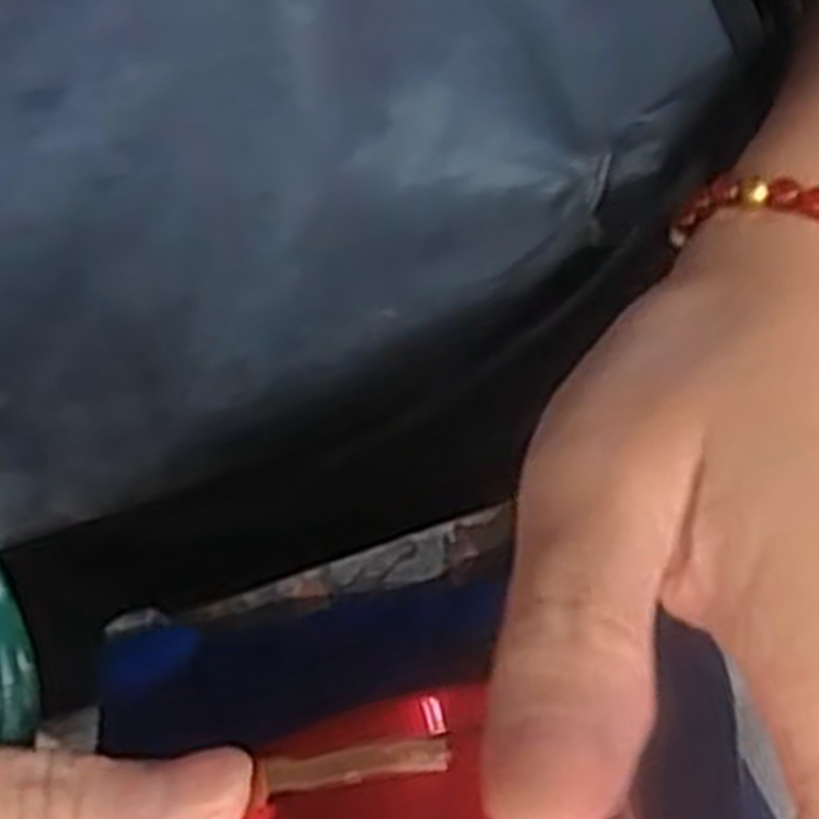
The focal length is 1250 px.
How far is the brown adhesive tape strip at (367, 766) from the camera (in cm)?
18.9
